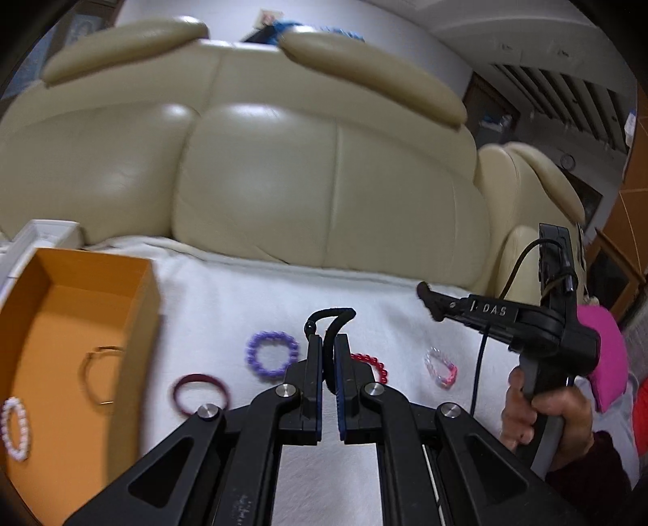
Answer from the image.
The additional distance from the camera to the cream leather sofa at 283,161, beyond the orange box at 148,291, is 5.9 in.
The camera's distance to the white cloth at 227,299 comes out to 11.3 in.
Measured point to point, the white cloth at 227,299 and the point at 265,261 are 3.7 in apart.
